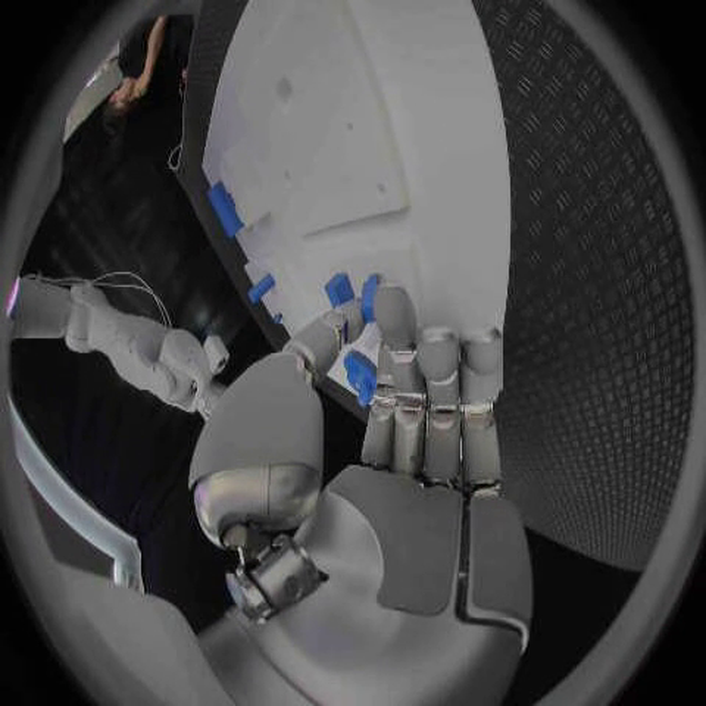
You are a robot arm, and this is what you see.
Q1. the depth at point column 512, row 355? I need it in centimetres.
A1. Approximately 10.2 cm.

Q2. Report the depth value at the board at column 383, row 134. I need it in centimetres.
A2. About 7.1 cm from the camera.

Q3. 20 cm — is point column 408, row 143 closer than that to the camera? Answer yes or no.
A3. yes

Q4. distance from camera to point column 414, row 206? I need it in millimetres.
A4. Point column 414, row 206 sits about 91 mm away.

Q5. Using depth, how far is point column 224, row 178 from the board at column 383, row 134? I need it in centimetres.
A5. approx 21.8 cm

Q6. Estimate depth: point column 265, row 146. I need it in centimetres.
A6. Close to 11.5 cm.

